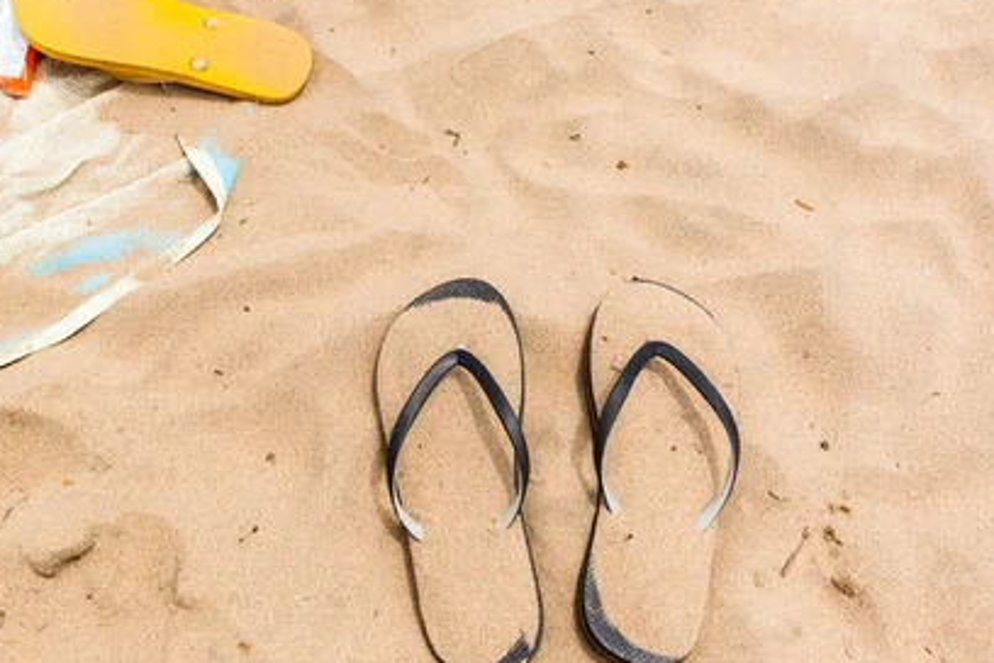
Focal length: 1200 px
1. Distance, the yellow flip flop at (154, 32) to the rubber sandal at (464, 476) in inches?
About 17.6 inches.
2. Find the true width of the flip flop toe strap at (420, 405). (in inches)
3.3 inches
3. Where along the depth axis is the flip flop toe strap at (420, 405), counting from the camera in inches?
About 29.7 inches from the camera.
